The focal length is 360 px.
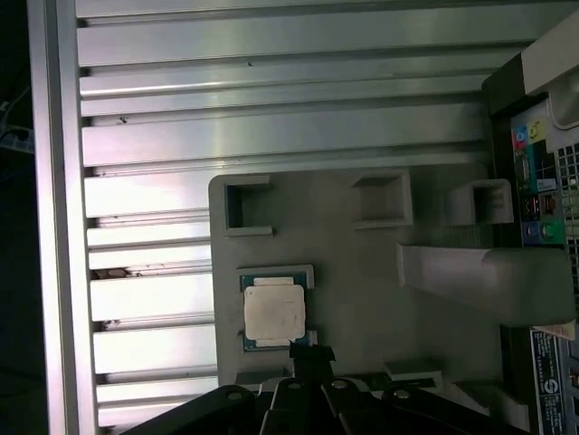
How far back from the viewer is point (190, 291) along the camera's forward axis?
27.5cm

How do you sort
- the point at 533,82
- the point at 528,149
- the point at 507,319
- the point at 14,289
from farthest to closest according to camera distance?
the point at 14,289, the point at 528,149, the point at 533,82, the point at 507,319

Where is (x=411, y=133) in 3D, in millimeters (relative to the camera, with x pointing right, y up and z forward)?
(98, 71, 284)

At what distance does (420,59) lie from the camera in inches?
11.28

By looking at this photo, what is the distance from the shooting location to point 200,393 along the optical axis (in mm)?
274

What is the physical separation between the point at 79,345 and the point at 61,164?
14.1cm

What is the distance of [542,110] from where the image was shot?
0.775 feet

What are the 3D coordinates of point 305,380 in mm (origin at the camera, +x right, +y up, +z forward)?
(6, -52, 118)

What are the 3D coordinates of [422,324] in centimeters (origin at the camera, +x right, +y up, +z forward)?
(10.2, -7.8, 27.3)

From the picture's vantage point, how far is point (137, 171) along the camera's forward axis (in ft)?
0.917

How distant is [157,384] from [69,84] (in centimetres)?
24.3

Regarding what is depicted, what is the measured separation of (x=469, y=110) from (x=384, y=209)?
0.109 m

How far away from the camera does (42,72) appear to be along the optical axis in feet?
0.909

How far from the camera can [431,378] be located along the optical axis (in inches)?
9.81

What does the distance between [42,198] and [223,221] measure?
15.4 cm

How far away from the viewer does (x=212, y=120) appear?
11.06 inches

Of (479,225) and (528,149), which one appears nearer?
(528,149)

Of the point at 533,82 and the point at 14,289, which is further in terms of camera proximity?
the point at 14,289

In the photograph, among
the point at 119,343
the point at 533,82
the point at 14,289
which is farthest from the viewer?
the point at 14,289

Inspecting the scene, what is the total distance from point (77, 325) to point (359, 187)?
0.788ft

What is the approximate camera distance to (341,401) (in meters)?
0.105

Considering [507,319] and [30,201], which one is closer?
[507,319]

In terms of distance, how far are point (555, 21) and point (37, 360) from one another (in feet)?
4.497
